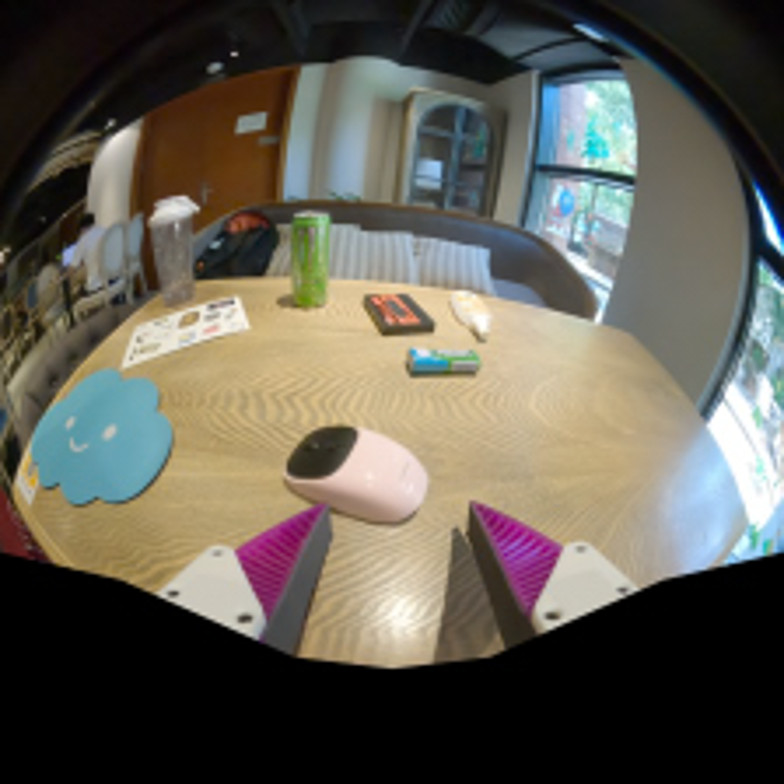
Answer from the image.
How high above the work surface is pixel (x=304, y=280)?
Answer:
~2 inches.
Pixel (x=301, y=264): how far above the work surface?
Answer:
~3 inches.
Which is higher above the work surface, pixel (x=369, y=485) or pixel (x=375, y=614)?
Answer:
Pixel (x=369, y=485).
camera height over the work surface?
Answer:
~8 inches.
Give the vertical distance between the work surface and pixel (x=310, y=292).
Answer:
~1 inch.
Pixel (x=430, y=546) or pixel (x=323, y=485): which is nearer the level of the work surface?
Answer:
Pixel (x=430, y=546).
